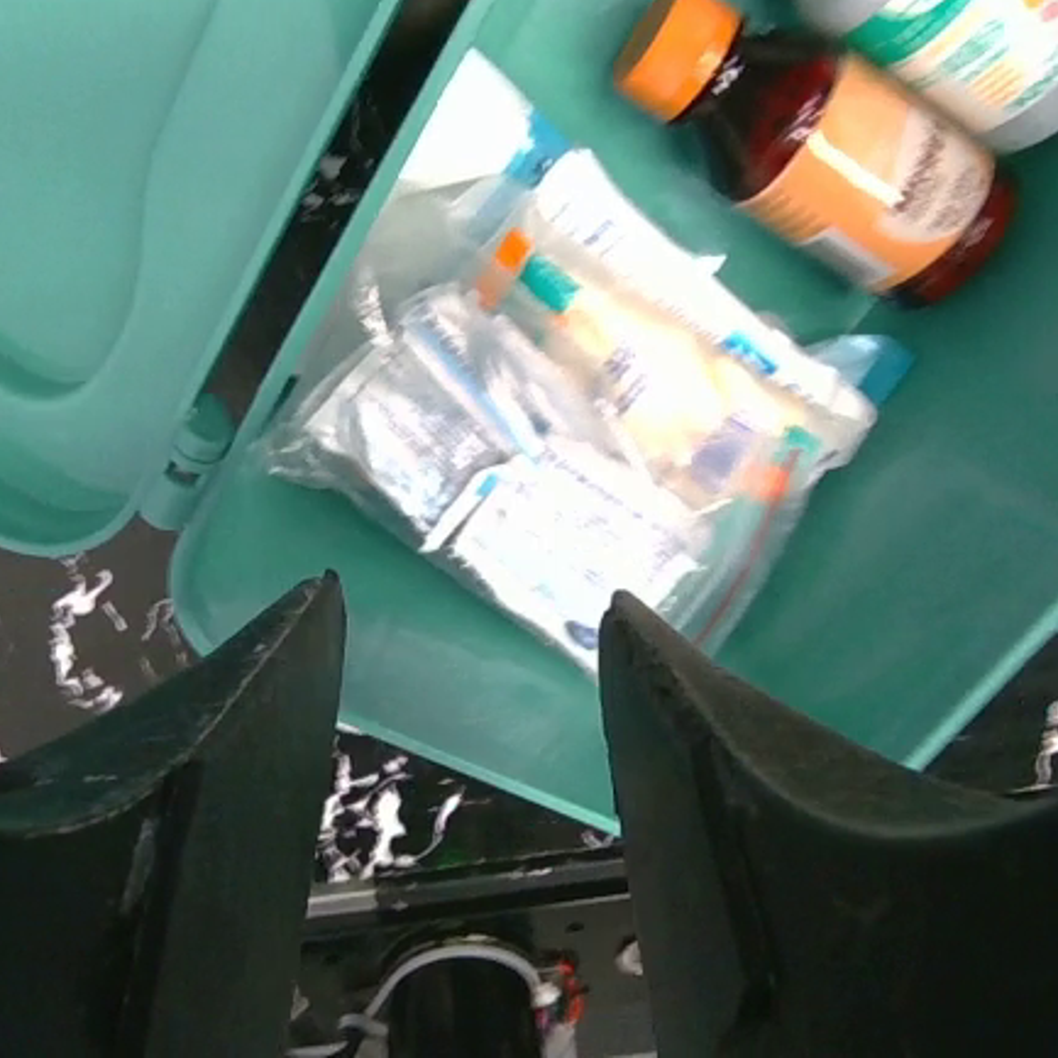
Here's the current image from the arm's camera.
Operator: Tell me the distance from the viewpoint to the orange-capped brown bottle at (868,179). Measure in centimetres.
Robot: Around 22 centimetres.
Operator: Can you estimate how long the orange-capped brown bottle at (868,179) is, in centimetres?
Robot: It measures roughly 10 centimetres.
